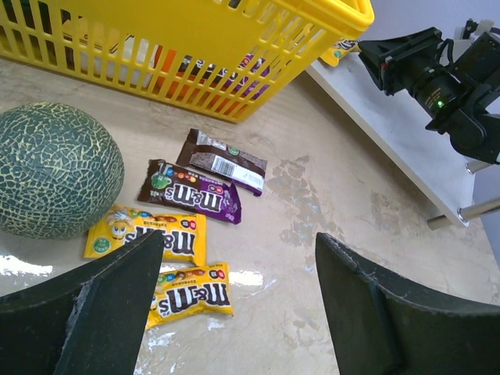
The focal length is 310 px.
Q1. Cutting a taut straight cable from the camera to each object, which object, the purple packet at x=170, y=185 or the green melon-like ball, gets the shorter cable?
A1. the green melon-like ball

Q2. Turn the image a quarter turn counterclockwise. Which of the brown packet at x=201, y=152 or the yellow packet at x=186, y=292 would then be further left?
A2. the brown packet

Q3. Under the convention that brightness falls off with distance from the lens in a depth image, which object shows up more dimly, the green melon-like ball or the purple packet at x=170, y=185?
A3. the purple packet

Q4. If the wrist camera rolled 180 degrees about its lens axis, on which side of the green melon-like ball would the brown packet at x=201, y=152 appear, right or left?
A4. left

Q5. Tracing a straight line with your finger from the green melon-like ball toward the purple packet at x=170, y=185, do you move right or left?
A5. right

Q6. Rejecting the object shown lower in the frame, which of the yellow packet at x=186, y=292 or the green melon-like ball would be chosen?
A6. the green melon-like ball

